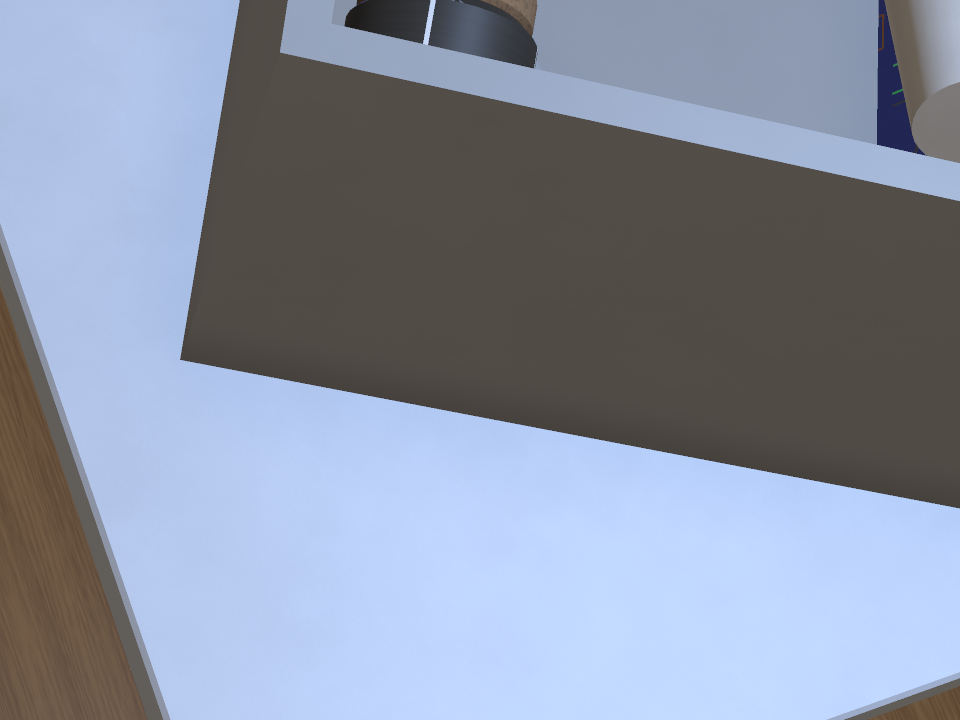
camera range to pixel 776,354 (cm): 79
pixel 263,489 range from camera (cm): 83
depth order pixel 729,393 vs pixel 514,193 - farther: pixel 729,393
